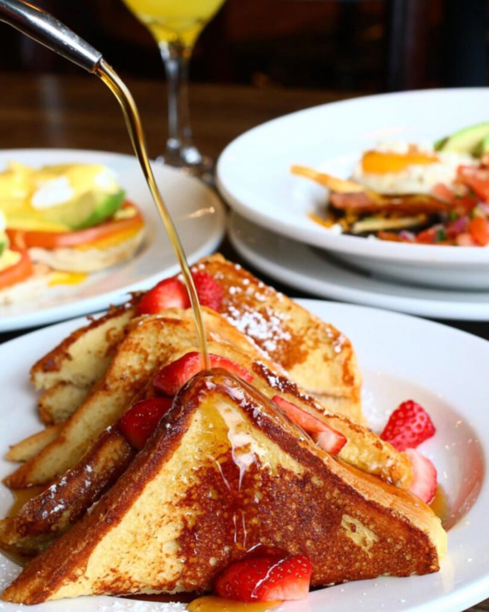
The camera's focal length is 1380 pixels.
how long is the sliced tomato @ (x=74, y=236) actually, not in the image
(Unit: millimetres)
70 mm
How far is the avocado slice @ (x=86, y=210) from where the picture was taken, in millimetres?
741 mm
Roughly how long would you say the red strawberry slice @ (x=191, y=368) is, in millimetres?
31 mm
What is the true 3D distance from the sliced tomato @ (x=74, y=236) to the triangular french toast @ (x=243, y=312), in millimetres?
209 mm
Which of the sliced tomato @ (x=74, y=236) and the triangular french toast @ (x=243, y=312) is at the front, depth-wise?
the triangular french toast
